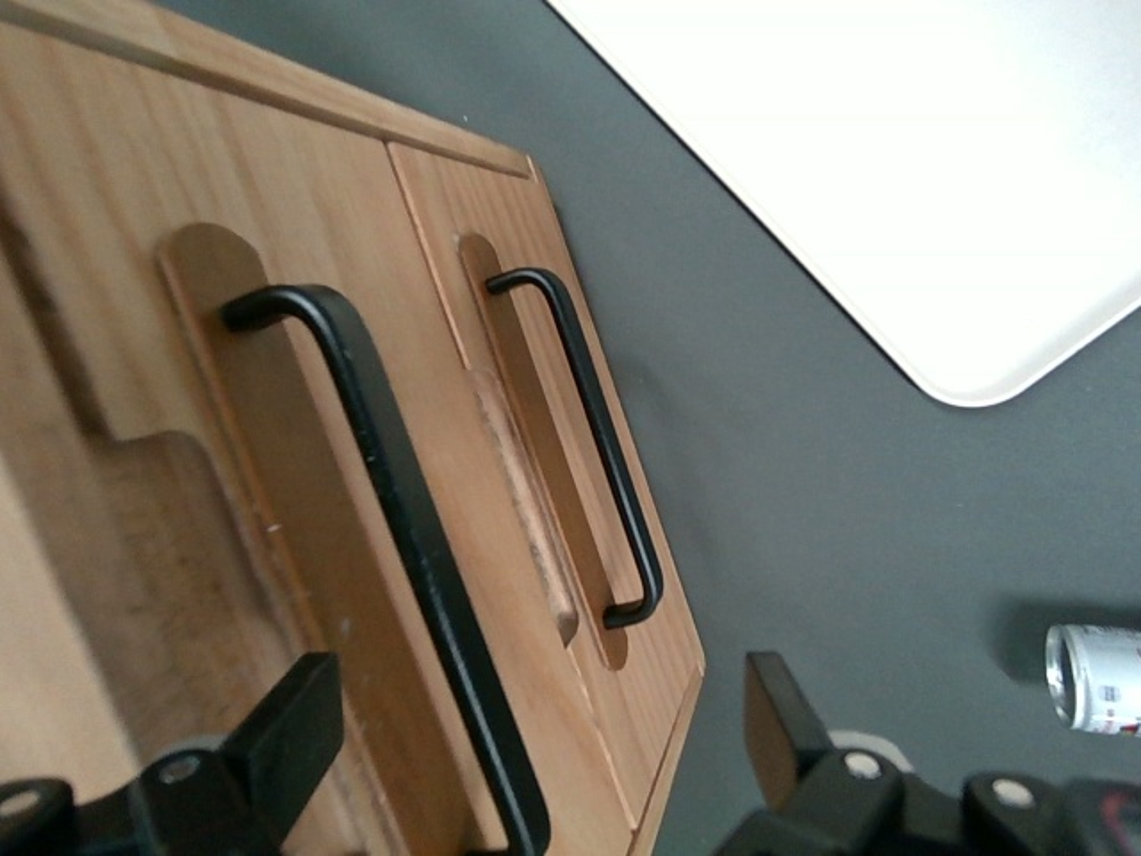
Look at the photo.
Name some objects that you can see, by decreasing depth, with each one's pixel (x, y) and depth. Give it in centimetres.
- silver can: [1093, 673]; 34.5 cm
- white tray: [963, 177]; 34.4 cm
- wooden cabinet: [188, 512]; 14.4 cm

